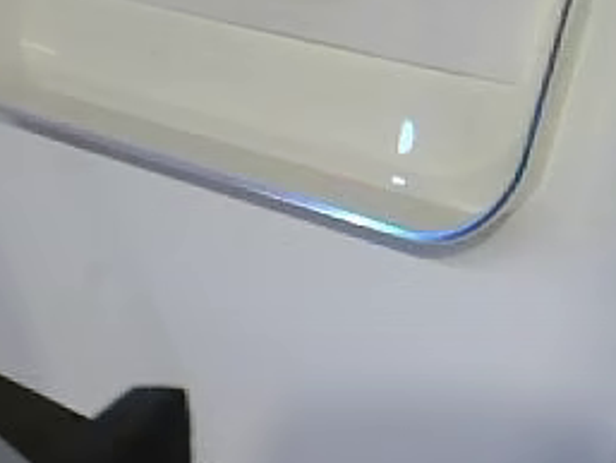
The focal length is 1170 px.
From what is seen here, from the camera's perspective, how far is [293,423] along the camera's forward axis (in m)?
0.371

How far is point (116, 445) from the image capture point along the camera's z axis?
105 millimetres

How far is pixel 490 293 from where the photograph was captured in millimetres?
332

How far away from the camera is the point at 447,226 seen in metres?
0.329

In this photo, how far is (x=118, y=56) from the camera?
0.434 metres

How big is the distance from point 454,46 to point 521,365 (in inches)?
3.80

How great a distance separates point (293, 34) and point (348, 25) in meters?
0.022

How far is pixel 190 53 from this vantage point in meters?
0.412

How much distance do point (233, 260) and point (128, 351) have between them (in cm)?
5.5

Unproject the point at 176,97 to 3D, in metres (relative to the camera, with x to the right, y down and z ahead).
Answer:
(-0.045, -0.047, 0.414)

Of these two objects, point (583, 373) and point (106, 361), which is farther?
point (106, 361)

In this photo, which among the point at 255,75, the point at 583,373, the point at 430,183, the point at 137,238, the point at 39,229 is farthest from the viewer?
the point at 39,229

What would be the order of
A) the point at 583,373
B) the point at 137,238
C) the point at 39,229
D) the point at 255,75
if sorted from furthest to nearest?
the point at 39,229 → the point at 137,238 → the point at 255,75 → the point at 583,373

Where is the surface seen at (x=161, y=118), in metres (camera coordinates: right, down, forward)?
(-0.050, -0.039, 0.418)

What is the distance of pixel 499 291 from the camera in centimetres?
33.0

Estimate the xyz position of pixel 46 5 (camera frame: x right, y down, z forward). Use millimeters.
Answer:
(-98, -85, 461)

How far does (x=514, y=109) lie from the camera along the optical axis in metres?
0.330

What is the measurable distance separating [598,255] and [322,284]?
9.4 cm

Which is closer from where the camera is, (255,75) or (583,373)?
(583,373)

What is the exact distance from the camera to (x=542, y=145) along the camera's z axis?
0.321 meters

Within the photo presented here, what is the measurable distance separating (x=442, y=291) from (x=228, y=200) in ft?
0.295

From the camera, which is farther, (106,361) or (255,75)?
(106,361)

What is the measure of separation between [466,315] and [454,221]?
2.8 cm
